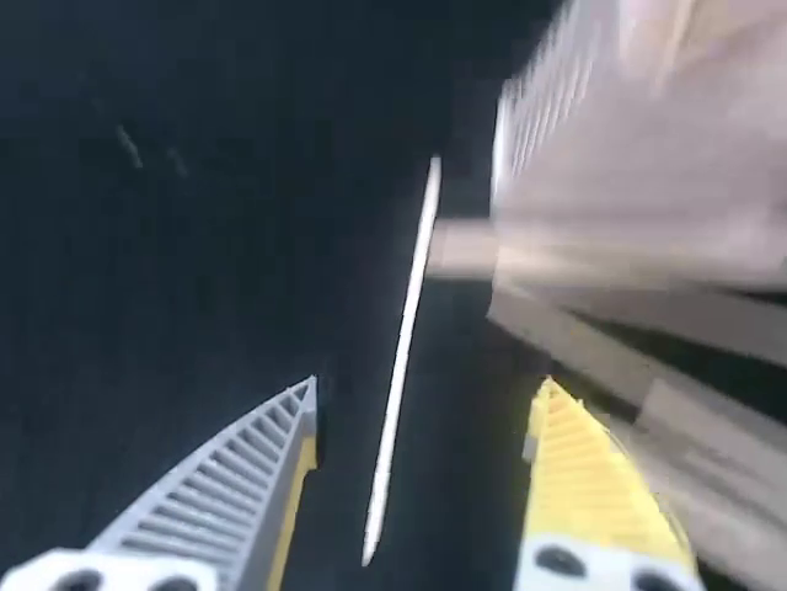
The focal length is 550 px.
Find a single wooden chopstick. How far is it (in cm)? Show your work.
Location: (401, 357)
Edge pixels: (366, 566), (438, 156)
Size in pixels = sqrt((438 - 366)**2 + (566 - 156)**2) = 416 px
Real size ~ 23.1 cm
Depth = focal length * real size / size in pixels = 550 * 23.1 / 416 = 30.5 cm
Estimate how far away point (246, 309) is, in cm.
31.9
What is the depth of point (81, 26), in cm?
37.2
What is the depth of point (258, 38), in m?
0.365
